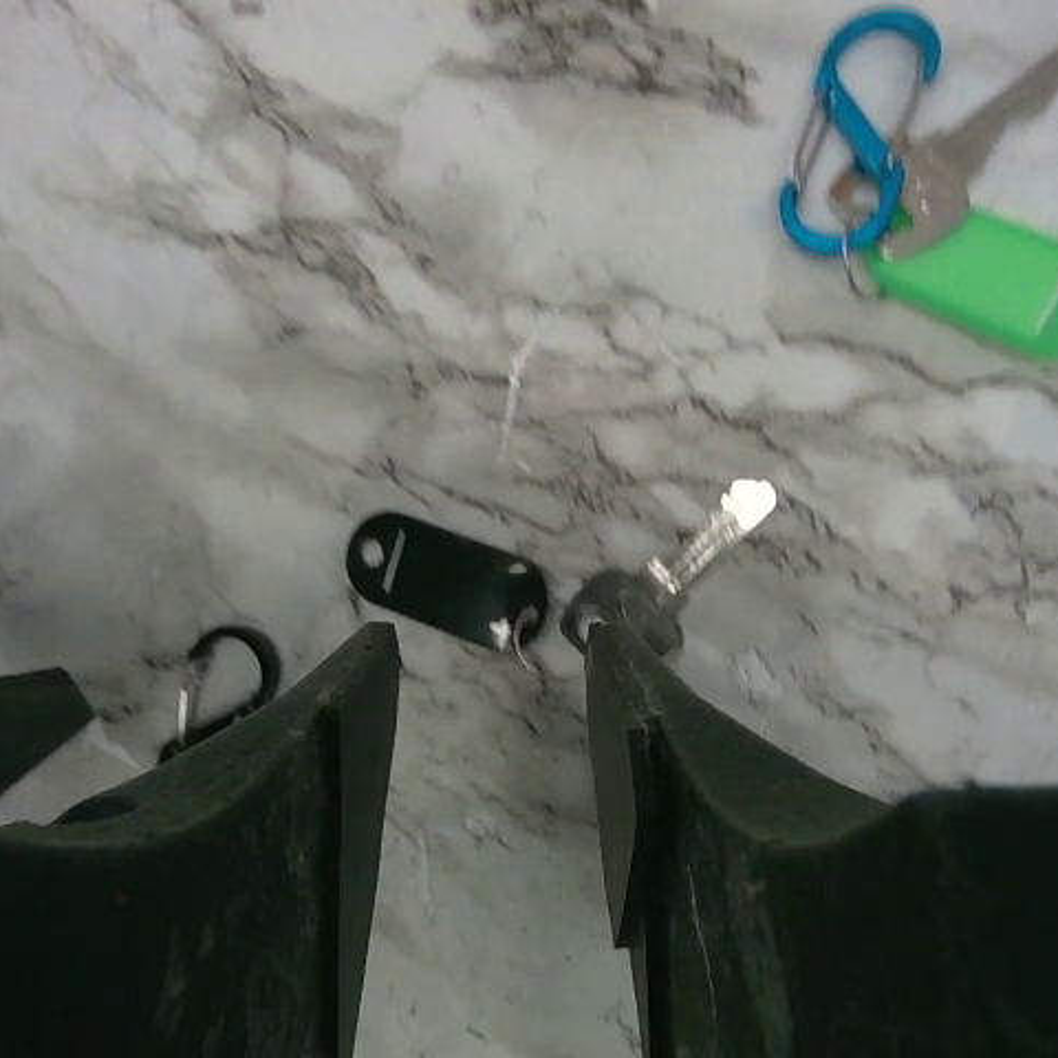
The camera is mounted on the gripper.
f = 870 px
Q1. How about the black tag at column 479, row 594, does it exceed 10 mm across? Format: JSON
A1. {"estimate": true}

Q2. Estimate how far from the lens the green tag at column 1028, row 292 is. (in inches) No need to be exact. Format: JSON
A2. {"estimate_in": 7}

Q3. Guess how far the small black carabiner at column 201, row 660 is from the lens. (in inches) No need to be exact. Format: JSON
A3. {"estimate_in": 8}

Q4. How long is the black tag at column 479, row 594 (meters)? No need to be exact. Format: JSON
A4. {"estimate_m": 0.05}

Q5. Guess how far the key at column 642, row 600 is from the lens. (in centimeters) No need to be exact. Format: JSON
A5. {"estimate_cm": 18}

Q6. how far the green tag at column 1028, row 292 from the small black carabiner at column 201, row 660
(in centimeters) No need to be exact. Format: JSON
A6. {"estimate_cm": 20}

